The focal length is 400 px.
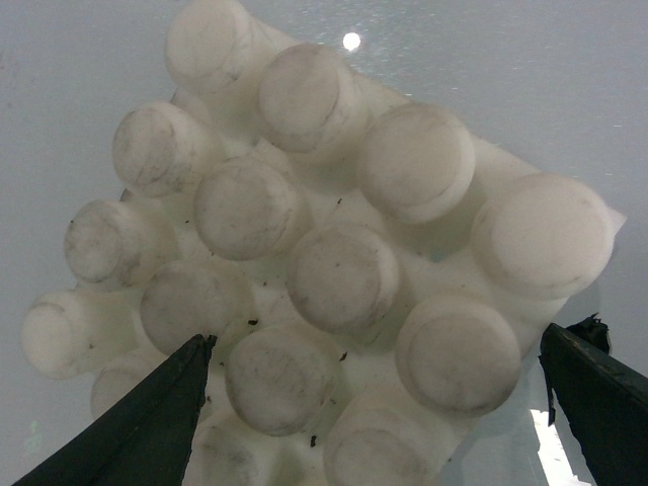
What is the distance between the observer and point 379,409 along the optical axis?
0.302ft

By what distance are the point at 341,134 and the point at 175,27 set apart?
2.10 inches

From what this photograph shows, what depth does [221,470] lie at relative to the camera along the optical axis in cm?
9.9

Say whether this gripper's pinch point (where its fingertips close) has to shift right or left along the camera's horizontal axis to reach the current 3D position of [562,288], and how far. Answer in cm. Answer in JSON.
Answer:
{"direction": "right", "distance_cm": 3.8}

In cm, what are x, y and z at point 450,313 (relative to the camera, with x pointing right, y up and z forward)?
(2.6, -1.4, 8.4)

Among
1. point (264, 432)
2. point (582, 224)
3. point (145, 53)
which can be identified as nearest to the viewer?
point (582, 224)

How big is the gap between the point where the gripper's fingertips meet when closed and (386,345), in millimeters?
8

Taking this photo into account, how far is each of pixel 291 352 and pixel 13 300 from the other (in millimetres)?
144

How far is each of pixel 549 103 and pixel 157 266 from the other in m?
0.12

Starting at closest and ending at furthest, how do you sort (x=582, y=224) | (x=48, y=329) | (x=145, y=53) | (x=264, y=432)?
(x=582, y=224) → (x=264, y=432) → (x=48, y=329) → (x=145, y=53)

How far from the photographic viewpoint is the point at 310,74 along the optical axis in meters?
0.09

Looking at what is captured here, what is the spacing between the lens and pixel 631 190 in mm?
104

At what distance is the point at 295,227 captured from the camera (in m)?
0.10

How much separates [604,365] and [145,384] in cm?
9.2

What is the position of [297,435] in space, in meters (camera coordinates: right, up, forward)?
(-0.007, -0.050, 0.107)

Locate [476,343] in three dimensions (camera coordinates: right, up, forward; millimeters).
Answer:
(31, -19, 81)

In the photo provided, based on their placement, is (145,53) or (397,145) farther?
(145,53)

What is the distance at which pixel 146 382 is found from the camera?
80 millimetres

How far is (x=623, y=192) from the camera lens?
0.343 feet

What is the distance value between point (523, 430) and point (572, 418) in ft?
0.09

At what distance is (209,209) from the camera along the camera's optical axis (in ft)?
0.34

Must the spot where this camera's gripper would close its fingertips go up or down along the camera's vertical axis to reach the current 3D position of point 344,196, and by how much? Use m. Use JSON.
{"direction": "up", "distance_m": 0.036}

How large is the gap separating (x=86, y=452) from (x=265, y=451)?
49 mm

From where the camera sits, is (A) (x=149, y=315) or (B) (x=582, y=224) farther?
(A) (x=149, y=315)

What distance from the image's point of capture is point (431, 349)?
0.08 m

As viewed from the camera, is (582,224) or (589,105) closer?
(582,224)

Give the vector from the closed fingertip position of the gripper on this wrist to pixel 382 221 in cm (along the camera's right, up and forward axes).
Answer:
(0.7, 2.9, 0.2)
